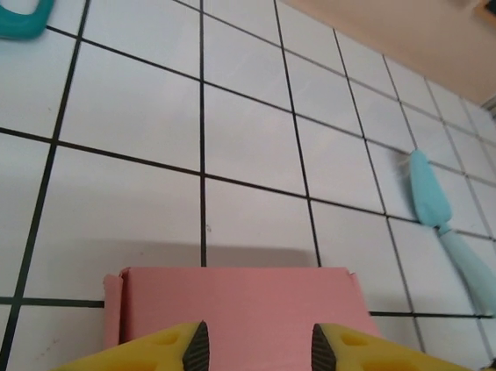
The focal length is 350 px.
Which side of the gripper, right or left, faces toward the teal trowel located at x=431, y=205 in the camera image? Right.
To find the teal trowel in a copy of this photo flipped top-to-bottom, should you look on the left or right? Right.
